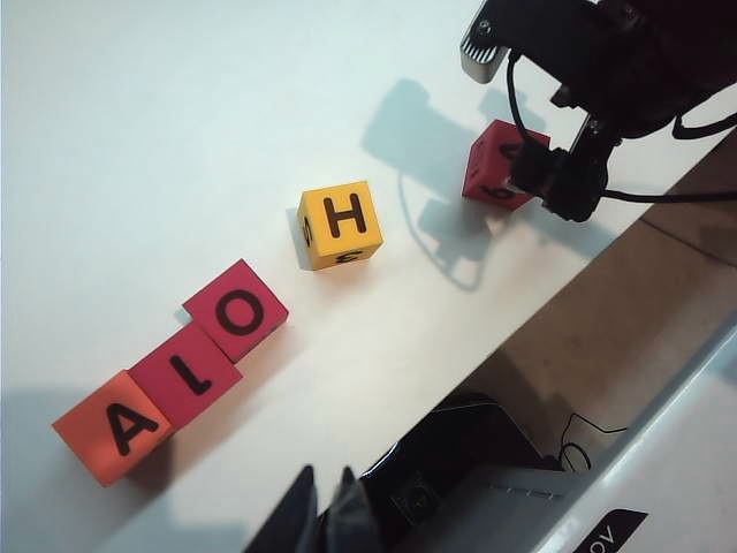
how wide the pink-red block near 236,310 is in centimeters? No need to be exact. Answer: Looks like 5 centimeters.
